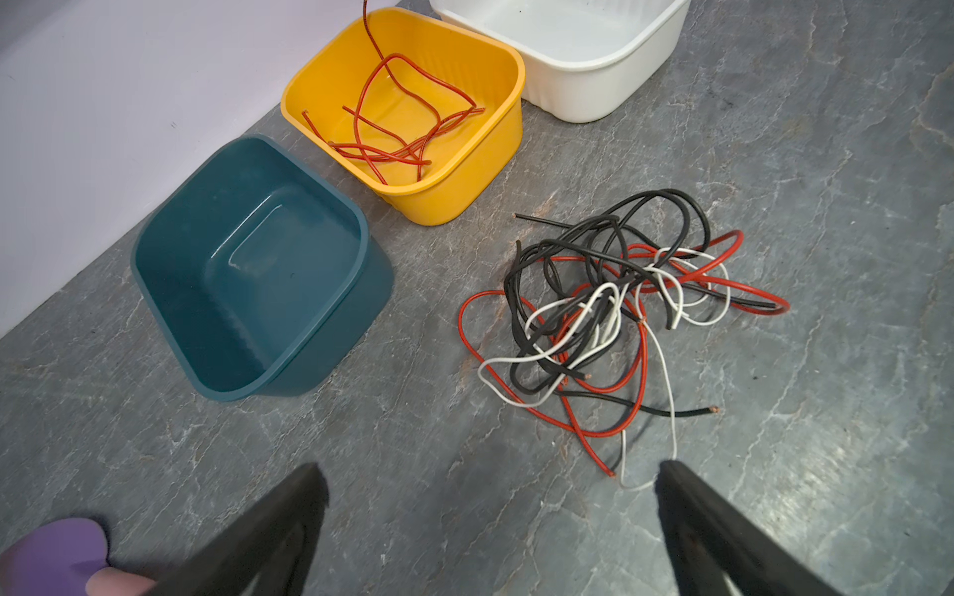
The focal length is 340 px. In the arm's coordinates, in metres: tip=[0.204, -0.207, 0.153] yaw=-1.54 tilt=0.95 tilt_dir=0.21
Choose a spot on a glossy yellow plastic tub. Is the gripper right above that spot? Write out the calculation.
Glossy yellow plastic tub: at (462, 56)
Spot straight below the gripper: (533, 479)
Error right in the image: about -0.035 m
Error up in the image: about 0.346 m
Image right, in the arm's axes = (cos(yaw), sin(yaw)) = (cos(-1.54), sin(-1.54)) = (0.031, -1.000)
Image up, in the arm's axes = (-sin(yaw), cos(yaw)) = (1.000, 0.031)
Move = error right * image right + error up * image up = -0.035 * (0.031, -1.000) + 0.346 * (1.000, 0.031) = (0.345, 0.046) m
Target = tip + move = (0.204, -0.207) + (0.345, 0.046) = (0.549, -0.161) m
Length of the move = sqrt(0.345^2 + 0.046^2) = 0.348 m
Lined up (within 0.02 m)? 0.348 >= 0.02, so no
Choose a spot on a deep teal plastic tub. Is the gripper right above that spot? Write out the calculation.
Deep teal plastic tub: at (263, 271)
Spot straight below the gripper: (533, 479)
Error right in the image: about -0.263 m
Error up in the image: about 0.181 m
Image right, in the arm's axes = (cos(yaw), sin(yaw)) = (cos(-1.54), sin(-1.54)) = (0.031, -1.000)
Image up, in the arm's axes = (-sin(yaw), cos(yaw)) = (1.000, 0.031)
Move = error right * image right + error up * image up = -0.263 * (0.031, -1.000) + 0.181 * (1.000, 0.031) = (0.173, 0.269) m
Target = tip + move = (0.204, -0.207) + (0.173, 0.269) = (0.377, 0.062) m
Length of the move = sqrt(0.173^2 + 0.269^2) = 0.320 m
Lined up (within 0.02 m)? 0.320 >= 0.02, so no
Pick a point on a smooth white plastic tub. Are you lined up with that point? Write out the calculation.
Smooth white plastic tub: at (594, 46)
Spot straight below the gripper: (533, 479)
Error right in the image: about 0.096 m
Error up in the image: about 0.376 m
Image right, in the arm's axes = (cos(yaw), sin(yaw)) = (cos(-1.54), sin(-1.54)) = (0.031, -1.000)
Image up, in the arm's axes = (-sin(yaw), cos(yaw)) = (1.000, 0.031)
Move = error right * image right + error up * image up = 0.096 * (0.031, -1.000) + 0.376 * (1.000, 0.031) = (0.379, -0.084) m
Target = tip + move = (0.204, -0.207) + (0.379, -0.084) = (0.583, -0.291) m
Length of the move = sqrt(0.379^2 + (-0.084)^2) = 0.388 m
Lined up (within 0.02 m)? 0.388 >= 0.02, so no
